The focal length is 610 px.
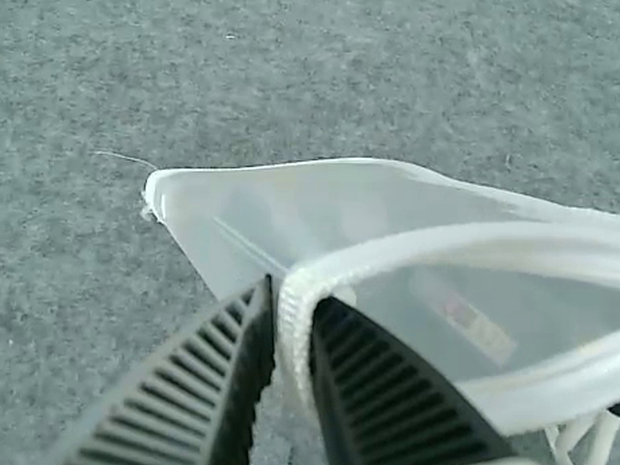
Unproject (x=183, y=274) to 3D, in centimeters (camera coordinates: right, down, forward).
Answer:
(-6.6, 2.2, 32.2)

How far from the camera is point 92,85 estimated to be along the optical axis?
37.2 cm

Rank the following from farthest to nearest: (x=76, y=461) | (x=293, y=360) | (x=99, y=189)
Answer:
(x=99, y=189)
(x=293, y=360)
(x=76, y=461)

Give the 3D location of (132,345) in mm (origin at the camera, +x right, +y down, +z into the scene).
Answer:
(-86, 55, 301)

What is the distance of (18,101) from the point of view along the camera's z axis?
1.184 ft

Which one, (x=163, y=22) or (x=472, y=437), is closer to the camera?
(x=472, y=437)

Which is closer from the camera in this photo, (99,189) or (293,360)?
(293,360)

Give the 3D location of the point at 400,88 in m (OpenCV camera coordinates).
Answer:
(0.061, -0.096, 0.402)

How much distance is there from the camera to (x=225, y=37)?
1.324ft

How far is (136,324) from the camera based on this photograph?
0.306 m

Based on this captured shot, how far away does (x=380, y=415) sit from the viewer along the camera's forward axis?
0.092m

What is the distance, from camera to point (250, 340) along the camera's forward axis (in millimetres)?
112

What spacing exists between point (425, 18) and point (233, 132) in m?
0.173

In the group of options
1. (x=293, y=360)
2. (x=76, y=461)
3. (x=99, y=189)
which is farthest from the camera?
(x=99, y=189)

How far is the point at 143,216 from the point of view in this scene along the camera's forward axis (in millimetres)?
334

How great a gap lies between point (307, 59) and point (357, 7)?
0.065m

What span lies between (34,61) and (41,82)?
0.69 inches

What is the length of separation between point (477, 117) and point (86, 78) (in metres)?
0.247

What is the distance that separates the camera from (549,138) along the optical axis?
1.309 feet

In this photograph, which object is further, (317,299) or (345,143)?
(345,143)

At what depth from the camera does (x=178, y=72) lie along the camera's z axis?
385mm

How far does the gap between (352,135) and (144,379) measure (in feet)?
0.970

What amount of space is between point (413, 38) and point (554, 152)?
0.126 metres
